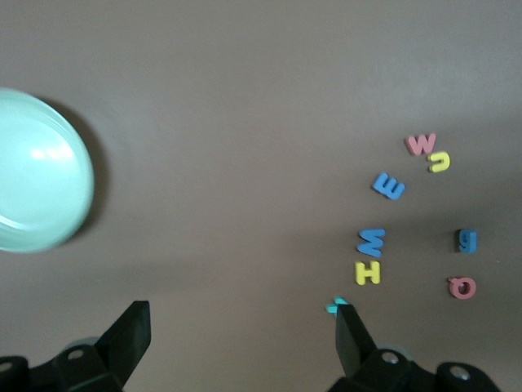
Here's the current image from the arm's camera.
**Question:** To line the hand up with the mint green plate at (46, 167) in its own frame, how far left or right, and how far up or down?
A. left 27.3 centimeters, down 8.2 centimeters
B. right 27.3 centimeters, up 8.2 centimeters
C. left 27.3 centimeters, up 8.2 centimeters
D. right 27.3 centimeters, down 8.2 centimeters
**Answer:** C.

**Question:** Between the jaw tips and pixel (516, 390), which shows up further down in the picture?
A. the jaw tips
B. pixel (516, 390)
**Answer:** B.

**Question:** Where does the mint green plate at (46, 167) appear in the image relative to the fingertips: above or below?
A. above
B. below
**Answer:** A.

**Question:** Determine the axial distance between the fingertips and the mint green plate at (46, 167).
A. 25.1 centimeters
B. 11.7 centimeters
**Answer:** A.

